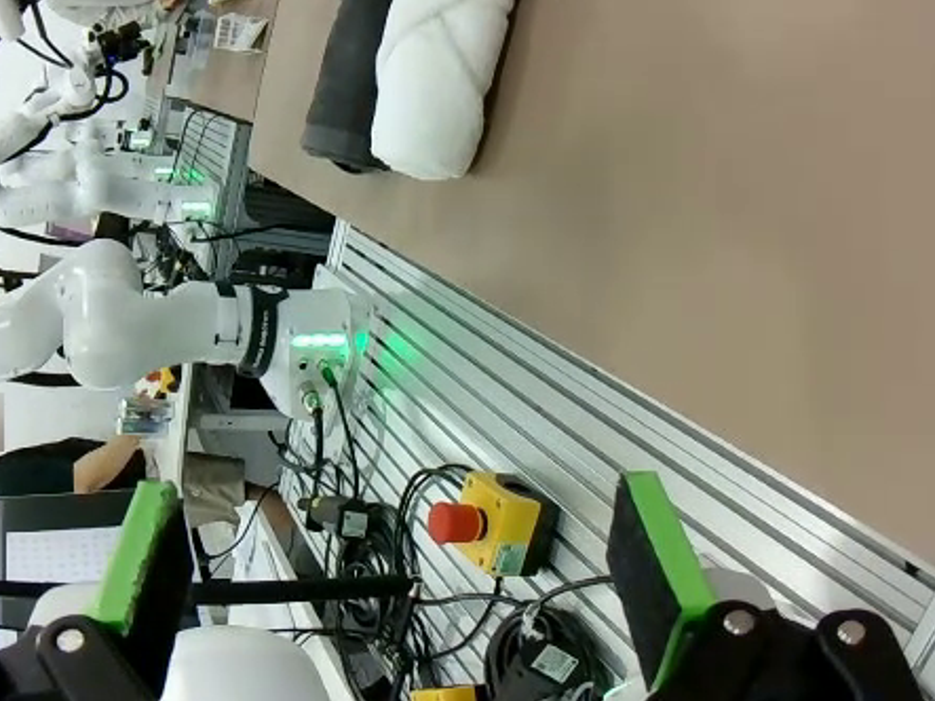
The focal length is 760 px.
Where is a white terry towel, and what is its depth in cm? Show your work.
Pixel: (446, 24)
Endpoints: (389, 14), (502, 42)
Size in the image = sqrt((502 - 389)^2 + (42 - 14)^2) = 116 px
Real size ≈ 8.3 cm
Distance = focal length * real size / size in the image = 760 * 8.3 / 116 = 54.4 cm
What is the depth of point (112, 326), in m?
0.891
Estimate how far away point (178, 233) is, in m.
2.220
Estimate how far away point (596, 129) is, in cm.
44.3
